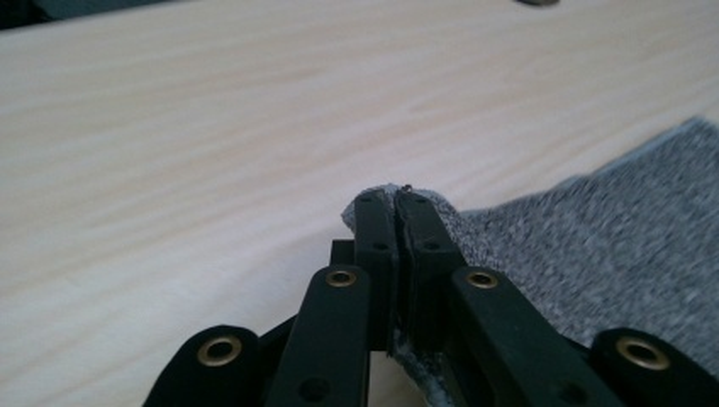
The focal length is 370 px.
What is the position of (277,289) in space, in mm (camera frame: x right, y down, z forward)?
(-36, 37, 159)

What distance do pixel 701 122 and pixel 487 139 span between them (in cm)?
14.3

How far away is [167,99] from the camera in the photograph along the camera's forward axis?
0.715ft

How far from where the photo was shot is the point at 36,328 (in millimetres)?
145

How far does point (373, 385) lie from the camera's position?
0.459 ft

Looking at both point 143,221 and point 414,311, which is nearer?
point 414,311

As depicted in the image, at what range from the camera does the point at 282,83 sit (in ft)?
0.76

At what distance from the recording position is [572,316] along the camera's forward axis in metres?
0.16

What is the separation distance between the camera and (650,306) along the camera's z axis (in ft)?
0.54

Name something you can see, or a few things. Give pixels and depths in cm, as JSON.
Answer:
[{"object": "cloth", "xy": [611, 236], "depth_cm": 18.4}]

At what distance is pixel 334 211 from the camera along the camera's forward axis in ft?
0.60

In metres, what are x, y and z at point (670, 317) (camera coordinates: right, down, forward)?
(0.138, 0.051, 0.162)

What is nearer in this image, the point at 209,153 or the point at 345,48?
the point at 209,153

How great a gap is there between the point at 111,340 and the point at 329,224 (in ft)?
0.33

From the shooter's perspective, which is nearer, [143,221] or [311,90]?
[143,221]

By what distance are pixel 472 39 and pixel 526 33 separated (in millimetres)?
47

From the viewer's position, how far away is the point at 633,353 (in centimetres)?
5.9

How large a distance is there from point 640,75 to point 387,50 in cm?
17.9
